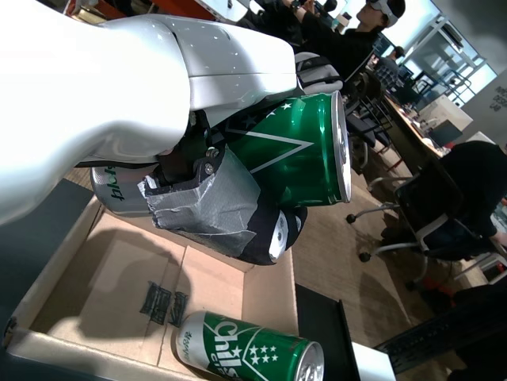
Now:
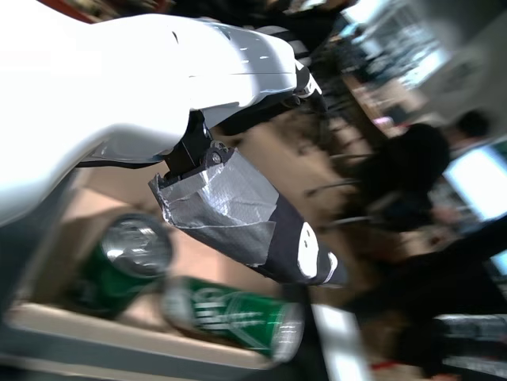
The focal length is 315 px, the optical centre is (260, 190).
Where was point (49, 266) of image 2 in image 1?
[64, 295]
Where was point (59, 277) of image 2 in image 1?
[72, 307]
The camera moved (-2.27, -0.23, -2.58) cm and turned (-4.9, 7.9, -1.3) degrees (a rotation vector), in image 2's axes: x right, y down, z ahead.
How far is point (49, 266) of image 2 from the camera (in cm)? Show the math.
Match in image 1: (64, 295)
Lens distortion: small
Corrected for the turn = (64, 295) rotated by (4.9, -7.9, 1.3) degrees = (2, 270)
Parallax in x = 2 - 49 = -47 px
Pixels from centre = 2 - 260 = -258 px
Depth = (focal length · move right - pixels from centre · move ahead) / parallax = (315 · (-2.27) - (-258) · (-2.58)) / (-47) = (-715.05 - 665.64) / (-47) = -1380.69 / (-47) = 29.4 cm
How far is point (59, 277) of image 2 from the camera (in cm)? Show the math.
Match in image 1: (72, 307)
Lens distortion: small
Corrected for the turn = (72, 307) rotated by (4.9, -7.9, 1.3) degrees = (12, 282)
Parallax in x = 12 - 59 = -47 px
Pixels from centre = 12 - 260 = -248 px
Depth = (focal length · move right - pixels from centre · move ahead) / parallax = (315 · (-2.27) - (-248) · (-2.58)) / (-47) = (-715.05 - 639.84) / (-47) = -1354.89 / (-47) = 28.8 cm
